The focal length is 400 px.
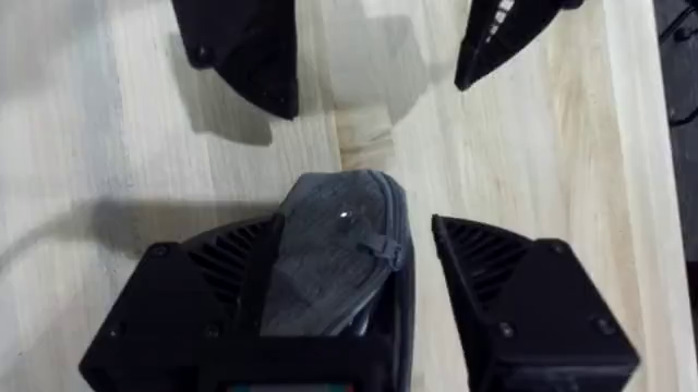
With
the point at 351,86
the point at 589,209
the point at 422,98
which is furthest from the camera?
the point at 589,209

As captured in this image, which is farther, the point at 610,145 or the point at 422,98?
the point at 610,145

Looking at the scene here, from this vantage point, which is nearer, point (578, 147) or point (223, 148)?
point (223, 148)

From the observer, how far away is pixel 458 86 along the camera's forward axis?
22.7 cm

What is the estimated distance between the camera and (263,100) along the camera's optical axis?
0.180 metres

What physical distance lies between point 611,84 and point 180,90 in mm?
422

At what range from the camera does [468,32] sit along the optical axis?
20.9cm

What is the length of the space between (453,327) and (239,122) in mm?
232

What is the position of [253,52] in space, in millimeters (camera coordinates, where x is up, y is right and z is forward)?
(55, -40, 160)

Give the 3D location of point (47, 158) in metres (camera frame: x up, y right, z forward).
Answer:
(0.018, -0.174, 0.226)

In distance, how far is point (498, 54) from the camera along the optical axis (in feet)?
0.682

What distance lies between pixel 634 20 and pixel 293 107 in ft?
1.469

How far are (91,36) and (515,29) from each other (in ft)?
0.786

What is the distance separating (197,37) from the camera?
140mm

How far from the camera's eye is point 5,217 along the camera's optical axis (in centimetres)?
21.7

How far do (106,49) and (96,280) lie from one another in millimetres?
138

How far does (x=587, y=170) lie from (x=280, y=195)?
0.312 m

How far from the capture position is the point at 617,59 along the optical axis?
1.406ft

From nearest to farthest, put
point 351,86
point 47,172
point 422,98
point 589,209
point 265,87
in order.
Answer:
point 265,87 → point 47,172 → point 351,86 → point 422,98 → point 589,209

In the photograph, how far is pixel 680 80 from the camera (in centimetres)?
193.3

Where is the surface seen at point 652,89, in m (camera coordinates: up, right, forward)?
(0.114, 0.338, 0.451)

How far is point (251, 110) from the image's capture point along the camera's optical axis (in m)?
0.273
